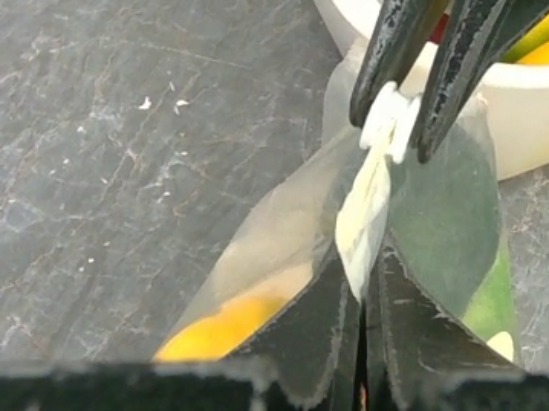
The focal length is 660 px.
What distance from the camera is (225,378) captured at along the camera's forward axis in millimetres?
35

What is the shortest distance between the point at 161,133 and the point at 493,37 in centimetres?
35.0

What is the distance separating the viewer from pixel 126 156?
1.501 ft

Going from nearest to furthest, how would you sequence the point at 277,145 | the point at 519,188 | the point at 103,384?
1. the point at 103,384
2. the point at 519,188
3. the point at 277,145

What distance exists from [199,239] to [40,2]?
0.824 feet

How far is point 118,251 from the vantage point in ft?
1.395

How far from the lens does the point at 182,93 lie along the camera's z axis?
0.477 meters

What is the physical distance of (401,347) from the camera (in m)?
0.081

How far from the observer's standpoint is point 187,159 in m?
0.451

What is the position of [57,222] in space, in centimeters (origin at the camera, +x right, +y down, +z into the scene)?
(-13.4, 1.0, 44.0)

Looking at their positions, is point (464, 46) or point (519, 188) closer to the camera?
point (464, 46)

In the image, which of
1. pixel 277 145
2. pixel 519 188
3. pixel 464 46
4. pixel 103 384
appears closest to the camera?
pixel 103 384

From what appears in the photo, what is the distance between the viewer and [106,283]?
41.6 cm

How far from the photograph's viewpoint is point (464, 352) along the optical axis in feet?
0.257

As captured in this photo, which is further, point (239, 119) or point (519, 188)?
point (239, 119)

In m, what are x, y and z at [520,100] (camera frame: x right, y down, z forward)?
(0.118, -0.051, 0.303)

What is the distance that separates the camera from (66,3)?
531mm

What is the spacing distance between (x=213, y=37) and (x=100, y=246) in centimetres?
17.7

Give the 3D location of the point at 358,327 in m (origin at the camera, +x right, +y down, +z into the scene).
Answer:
(0.012, 0.017, 0.095)

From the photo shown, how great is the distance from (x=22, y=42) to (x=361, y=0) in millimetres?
315

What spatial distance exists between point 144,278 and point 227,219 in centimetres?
6.0

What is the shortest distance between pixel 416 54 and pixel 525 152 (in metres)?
0.261
